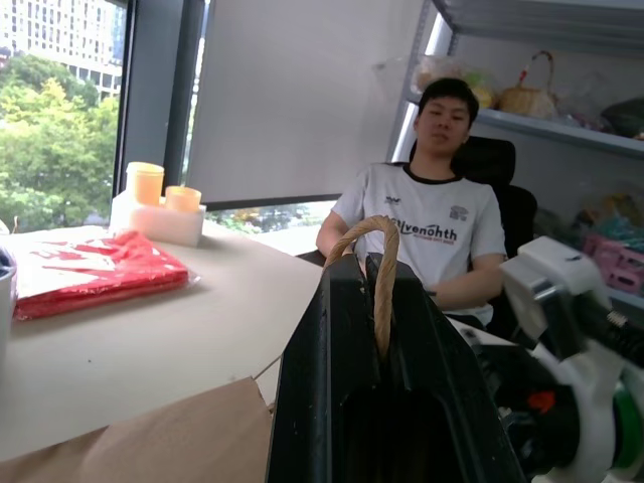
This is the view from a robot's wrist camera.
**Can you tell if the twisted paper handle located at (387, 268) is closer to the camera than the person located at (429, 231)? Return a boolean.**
True

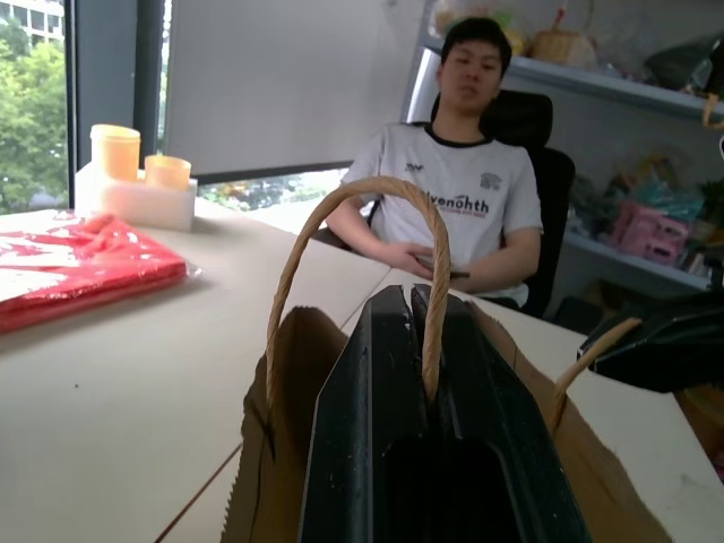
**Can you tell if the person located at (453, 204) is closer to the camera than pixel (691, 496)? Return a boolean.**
False

